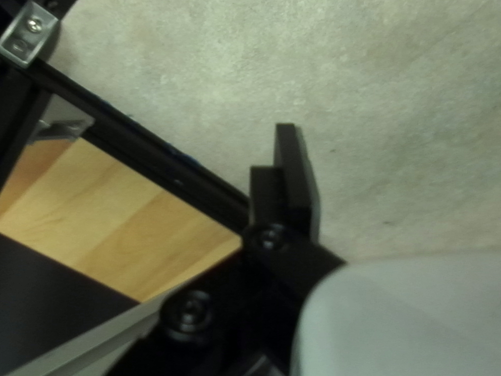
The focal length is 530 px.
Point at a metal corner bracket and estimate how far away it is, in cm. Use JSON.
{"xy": [35, 25], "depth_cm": 30.0}
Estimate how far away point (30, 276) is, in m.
0.455
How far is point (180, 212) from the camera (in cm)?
39.8
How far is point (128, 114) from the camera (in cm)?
34.2
